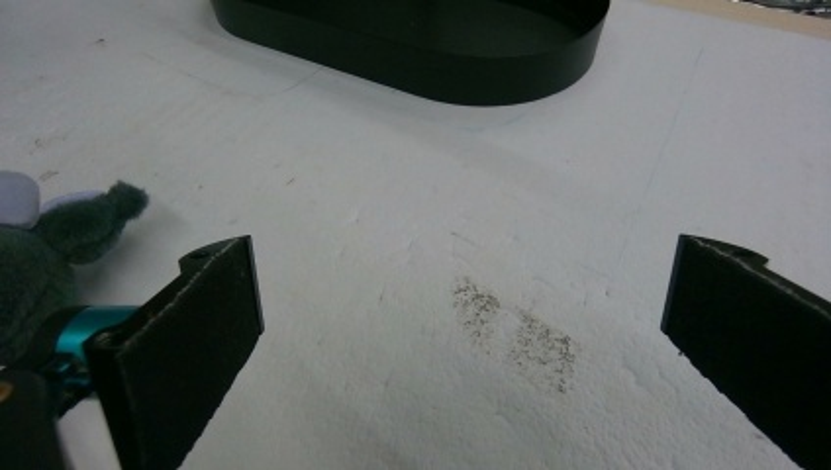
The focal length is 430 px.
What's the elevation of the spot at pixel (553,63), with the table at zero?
About 2.1 centimetres

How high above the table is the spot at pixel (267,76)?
About 0.0 centimetres

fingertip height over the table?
About 5.1 centimetres

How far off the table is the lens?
About 14.4 centimetres

